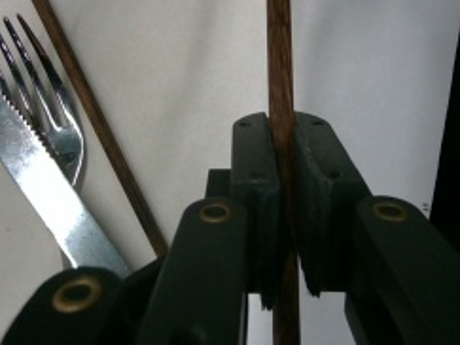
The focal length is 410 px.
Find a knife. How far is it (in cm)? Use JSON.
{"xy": [23, 162], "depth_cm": 14.1}
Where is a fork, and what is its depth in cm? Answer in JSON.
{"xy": [38, 93], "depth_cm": 15.4}
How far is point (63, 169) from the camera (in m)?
0.15
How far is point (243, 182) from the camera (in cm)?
7.8
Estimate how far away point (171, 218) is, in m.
0.15
